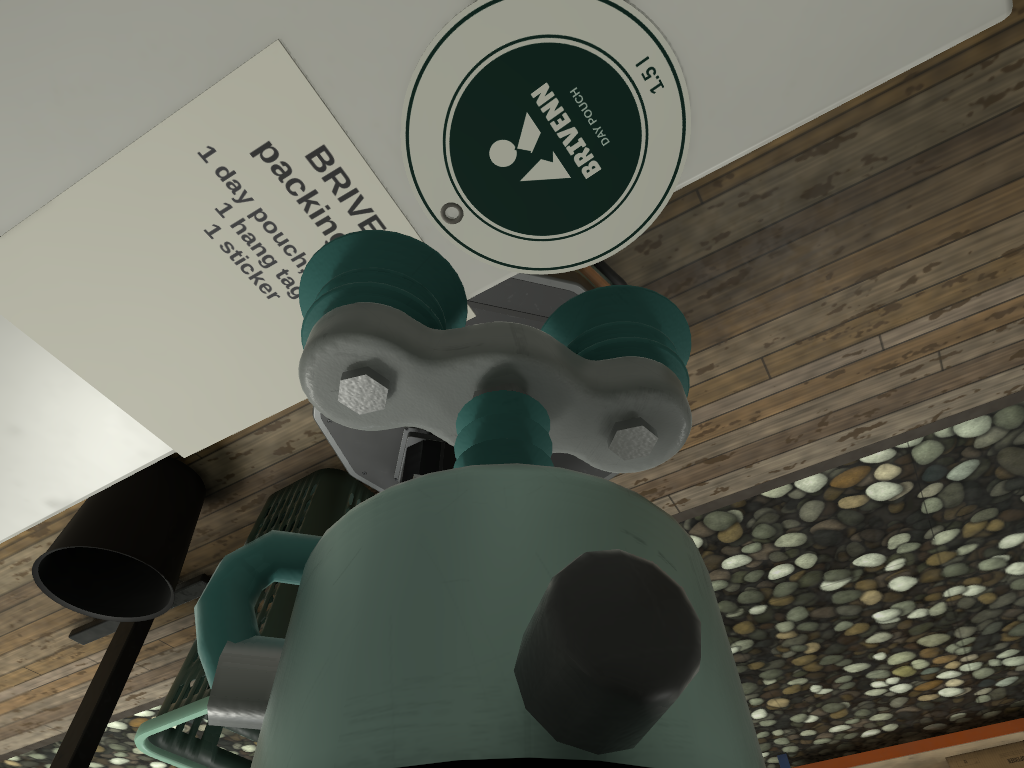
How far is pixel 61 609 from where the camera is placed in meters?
1.875

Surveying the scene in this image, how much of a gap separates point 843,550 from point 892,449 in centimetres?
38.6

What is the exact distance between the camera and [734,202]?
1.114 metres

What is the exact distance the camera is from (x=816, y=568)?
1806mm

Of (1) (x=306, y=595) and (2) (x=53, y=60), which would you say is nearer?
(1) (x=306, y=595)

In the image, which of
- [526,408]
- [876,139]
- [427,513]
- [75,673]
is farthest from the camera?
[75,673]

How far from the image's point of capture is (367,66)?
0.185 metres

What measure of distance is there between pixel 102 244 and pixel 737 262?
1129mm

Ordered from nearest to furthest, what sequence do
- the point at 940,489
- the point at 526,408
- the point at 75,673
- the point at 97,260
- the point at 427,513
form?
1. the point at 427,513
2. the point at 526,408
3. the point at 97,260
4. the point at 940,489
5. the point at 75,673

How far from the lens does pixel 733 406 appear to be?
141.4 centimetres

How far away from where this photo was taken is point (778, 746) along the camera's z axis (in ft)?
8.446

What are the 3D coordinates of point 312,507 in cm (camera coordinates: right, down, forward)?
(-43.1, 26.7, 140.9)

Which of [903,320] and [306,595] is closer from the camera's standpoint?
[306,595]

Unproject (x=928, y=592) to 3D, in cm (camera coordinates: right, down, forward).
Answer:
(120.9, 60.5, 189.2)

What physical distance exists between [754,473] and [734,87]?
1487 mm

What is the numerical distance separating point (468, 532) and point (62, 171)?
21.1cm

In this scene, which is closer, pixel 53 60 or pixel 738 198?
pixel 53 60

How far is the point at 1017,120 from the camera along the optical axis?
1.034 meters

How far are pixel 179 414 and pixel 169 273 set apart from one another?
0.068 meters

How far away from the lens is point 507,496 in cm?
6.5

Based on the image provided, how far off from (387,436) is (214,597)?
104.7 centimetres

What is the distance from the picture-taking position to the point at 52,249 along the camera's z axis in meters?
0.218

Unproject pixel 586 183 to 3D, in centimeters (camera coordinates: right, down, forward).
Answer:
(2.4, -6.4, 20.7)
